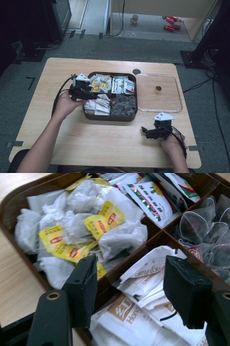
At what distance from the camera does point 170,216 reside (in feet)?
0.658

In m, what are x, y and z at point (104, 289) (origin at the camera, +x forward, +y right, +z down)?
(0.168, -0.011, 0.031)

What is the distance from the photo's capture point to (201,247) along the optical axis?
0.582ft

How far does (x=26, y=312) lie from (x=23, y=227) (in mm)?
88

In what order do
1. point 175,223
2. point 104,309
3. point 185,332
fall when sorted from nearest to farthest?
1. point 185,332
2. point 104,309
3. point 175,223

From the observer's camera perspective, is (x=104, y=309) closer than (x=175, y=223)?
Yes

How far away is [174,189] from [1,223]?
191 millimetres

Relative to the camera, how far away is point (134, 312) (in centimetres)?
15.0

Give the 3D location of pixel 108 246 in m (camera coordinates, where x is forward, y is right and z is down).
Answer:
(0.156, -0.007, -0.013)

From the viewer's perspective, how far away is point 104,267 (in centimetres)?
16.9

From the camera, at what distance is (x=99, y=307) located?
0.168m

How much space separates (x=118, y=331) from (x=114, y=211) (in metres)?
0.120

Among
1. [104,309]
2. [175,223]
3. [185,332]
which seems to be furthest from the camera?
[175,223]

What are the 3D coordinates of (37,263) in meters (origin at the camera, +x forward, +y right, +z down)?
(0.147, -0.071, 0.004)

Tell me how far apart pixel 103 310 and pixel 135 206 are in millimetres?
114

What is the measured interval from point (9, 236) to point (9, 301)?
0.074 meters

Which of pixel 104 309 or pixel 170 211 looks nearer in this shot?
pixel 104 309

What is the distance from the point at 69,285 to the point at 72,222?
0.093 m

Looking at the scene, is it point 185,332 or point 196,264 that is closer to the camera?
point 185,332

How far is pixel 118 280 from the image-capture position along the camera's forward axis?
17.5 centimetres

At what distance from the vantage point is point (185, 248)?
160 millimetres

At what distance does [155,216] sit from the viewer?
0.591ft

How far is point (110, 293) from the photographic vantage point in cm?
17.5
